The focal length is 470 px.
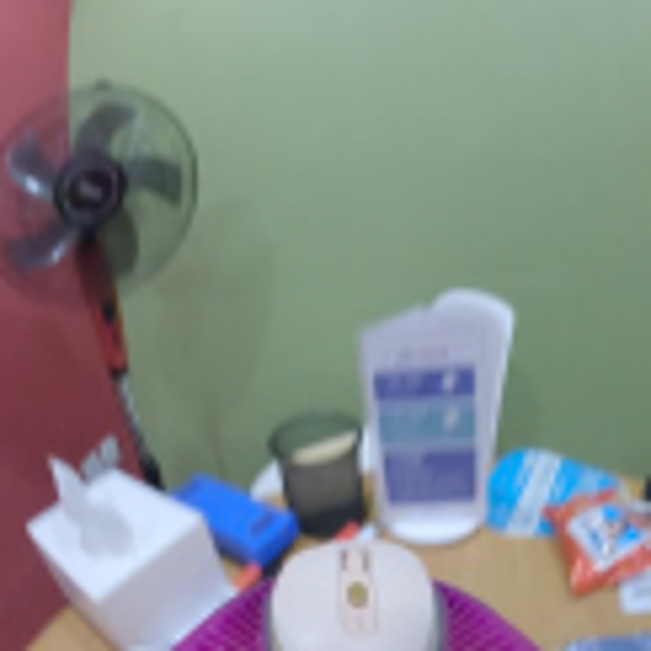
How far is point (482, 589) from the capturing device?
1.081 ft

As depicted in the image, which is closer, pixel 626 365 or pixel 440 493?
pixel 440 493

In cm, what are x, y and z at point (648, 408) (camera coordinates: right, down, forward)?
(90.4, 19.1, 107.0)

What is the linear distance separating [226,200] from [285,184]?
171mm

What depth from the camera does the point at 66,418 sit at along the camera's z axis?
1.29 m

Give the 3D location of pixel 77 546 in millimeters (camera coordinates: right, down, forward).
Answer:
(-205, 167, 307)

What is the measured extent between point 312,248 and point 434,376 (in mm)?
873

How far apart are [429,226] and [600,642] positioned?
994mm

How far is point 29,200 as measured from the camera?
0.71 meters

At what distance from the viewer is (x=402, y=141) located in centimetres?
106.6

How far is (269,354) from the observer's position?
1333mm

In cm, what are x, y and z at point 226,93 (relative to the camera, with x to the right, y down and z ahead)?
(-26.7, -63.8, 112.9)

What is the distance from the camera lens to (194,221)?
1265 mm

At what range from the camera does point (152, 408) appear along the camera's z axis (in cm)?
150.4

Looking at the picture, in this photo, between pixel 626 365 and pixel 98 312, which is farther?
pixel 626 365

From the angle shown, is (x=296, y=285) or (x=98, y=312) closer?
(x=98, y=312)

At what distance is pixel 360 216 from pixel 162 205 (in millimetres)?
487

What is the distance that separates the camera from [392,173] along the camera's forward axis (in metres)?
1.10

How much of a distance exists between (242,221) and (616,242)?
3.154 feet

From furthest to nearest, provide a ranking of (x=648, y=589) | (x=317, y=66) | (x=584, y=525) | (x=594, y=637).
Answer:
1. (x=317, y=66)
2. (x=584, y=525)
3. (x=648, y=589)
4. (x=594, y=637)

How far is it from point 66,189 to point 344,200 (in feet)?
2.18

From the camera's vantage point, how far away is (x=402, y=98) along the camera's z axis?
40.58 inches

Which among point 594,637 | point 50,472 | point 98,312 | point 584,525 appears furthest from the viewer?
point 50,472
